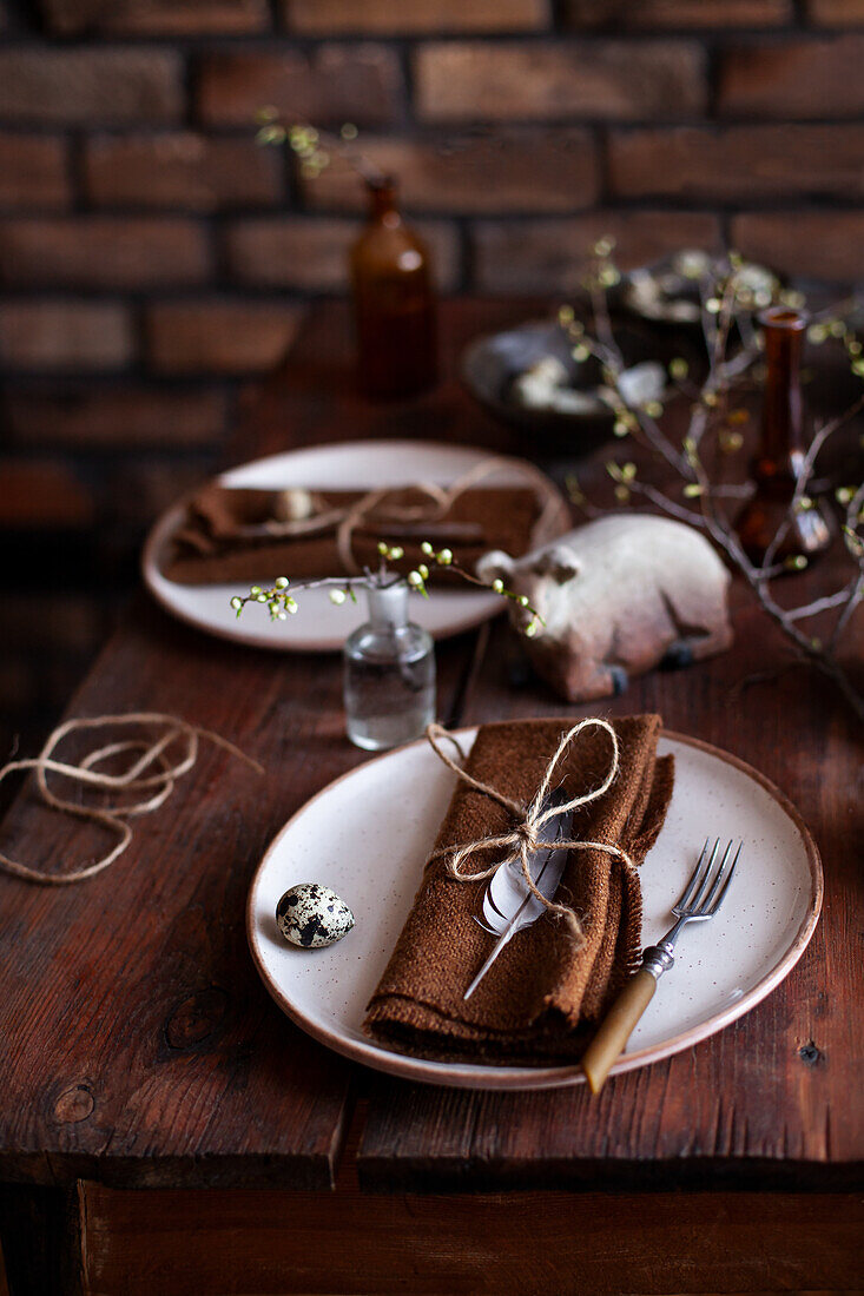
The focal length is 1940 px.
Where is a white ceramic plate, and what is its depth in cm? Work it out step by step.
Location: (395, 870)
Edge pixels: (246, 912), (819, 897)
Span in pixels = sqrt((819 - 246)^2 + (912 - 897)^2) = 573 px
Real span: about 25.2 cm
Depth = focal length * real span / span in pixels = 1940 * 25.2 / 573 = 85.3 cm
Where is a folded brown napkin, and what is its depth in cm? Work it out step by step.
Location: (317, 554)
Edge pixels: (169, 546), (558, 527)
Span in pixels = sqrt((558 - 169)^2 + (546 - 527)^2) = 389 px
Real span: about 22.0 cm
Depth = focal length * real span / span in pixels = 1940 * 22.0 / 389 = 109.7 cm
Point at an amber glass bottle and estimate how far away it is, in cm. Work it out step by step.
Location: (782, 449)
Edge pixels: (778, 560), (784, 306)
Span in pixels = sqrt((784 - 778)^2 + (560 - 306)^2) = 254 px
Real span: about 13.9 cm
Depth = focal length * real span / span in pixels = 1940 * 13.9 / 254 = 106.2 cm
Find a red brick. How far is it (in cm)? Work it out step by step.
Location: (475, 173)
Edge pixels: (304, 182), (594, 169)
Span in pixels = sqrt((594 - 304)^2 + (182 - 169)^2) = 290 px
Real span: about 24.4 cm
Depth = focal length * real span / span in pixels = 1940 * 24.4 / 290 = 163.2 cm
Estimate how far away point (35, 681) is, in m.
1.88
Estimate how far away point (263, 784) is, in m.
0.95
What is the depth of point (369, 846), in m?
0.89
